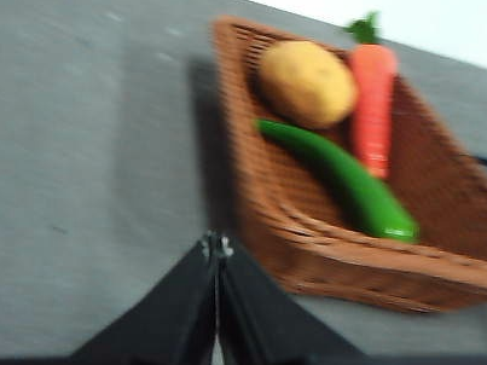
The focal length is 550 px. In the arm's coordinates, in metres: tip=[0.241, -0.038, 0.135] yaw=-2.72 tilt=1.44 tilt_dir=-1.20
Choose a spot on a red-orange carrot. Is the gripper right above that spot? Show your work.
Red-orange carrot: at (375, 99)
Going straight down, the gripper lands: below the image
Gap right in the image ≈ 0.157 m
Gap up in the image ≈ 0.320 m
Image right, in the arm's axes = (cos(yaw), sin(yaw)) = (cos(-2.72), sin(-2.72)) = (-0.912, -0.409)
Image up, in the arm's axes = (-sin(yaw), cos(yaw)) = (0.409, -0.912)
Move = gap right * image right + gap up * image up = 0.157 * (-0.912, -0.409) + 0.320 * (0.409, -0.912) = (-0.012, -0.356) m
Target = tip + move = (0.241, -0.038) + (-0.012, -0.356) = (0.229, -0.394) m
Length of the move = sqrt((-0.012)^2 + (-0.356)^2) = 0.356 m
Lined up (within 0.02 m)? 0.356 >= 0.02, so no
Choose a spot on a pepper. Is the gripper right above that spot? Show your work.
Pepper: at (340, 175)
Going straight down, the gripper lands: below the image
Gap right in the image ≈ 0.118 m
Gap up in the image ≈ 0.223 m
Image right, in the arm's axes = (cos(yaw), sin(yaw)) = (cos(-2.72), sin(-2.72)) = (-0.912, -0.409)
Image up, in the arm's axes = (-sin(yaw), cos(yaw)) = (0.409, -0.912)
Move = gap right * image right + gap up * image up = 0.118 * (-0.912, -0.409) + 0.223 * (0.409, -0.912) = (-0.016, -0.252) m
Target = tip + move = (0.241, -0.038) + (-0.016, -0.252) = (0.225, -0.290) m
Length of the move = sqrt((-0.016)^2 + (-0.252)^2) = 0.253 m
Lined up (within 0.02 m)? 0.253 >= 0.02, so no
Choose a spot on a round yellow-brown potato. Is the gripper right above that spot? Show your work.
Round yellow-brown potato: at (306, 81)
Going straight down, the gripper lands: below the image
Gap right in the image ≈ 0.093 m
Gap up in the image ≈ 0.307 m
Image right, in the arm's axes = (cos(yaw), sin(yaw)) = (cos(-2.72), sin(-2.72)) = (-0.912, -0.409)
Image up, in the arm's axes = (-sin(yaw), cos(yaw)) = (0.409, -0.912)
Move = gap right * image right + gap up * image up = 0.093 * (-0.912, -0.409) + 0.307 * (0.409, -0.912) = (0.041, -0.318) m
Target = tip + move = (0.241, -0.038) + (0.041, -0.318) = (0.282, -0.356) m
Length of the move = sqrt(0.041^2 + (-0.318)^2) = 0.321 m
Lined up (within 0.02 m)? 0.321 >= 0.02, so no
